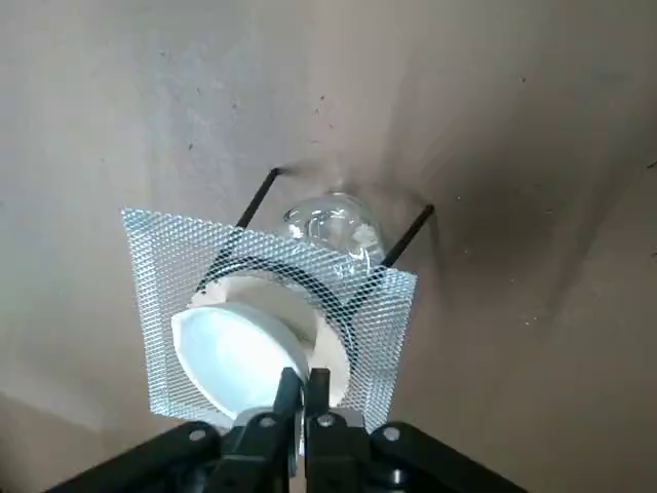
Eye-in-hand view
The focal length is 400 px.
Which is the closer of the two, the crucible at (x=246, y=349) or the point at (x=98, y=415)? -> the crucible at (x=246, y=349)
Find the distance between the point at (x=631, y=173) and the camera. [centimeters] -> 22.1 centimeters
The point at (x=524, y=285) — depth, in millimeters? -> 269 millimeters
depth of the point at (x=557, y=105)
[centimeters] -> 21.6 centimeters
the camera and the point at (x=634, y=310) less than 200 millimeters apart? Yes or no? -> no
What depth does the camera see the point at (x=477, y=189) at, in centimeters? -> 24.9 centimeters
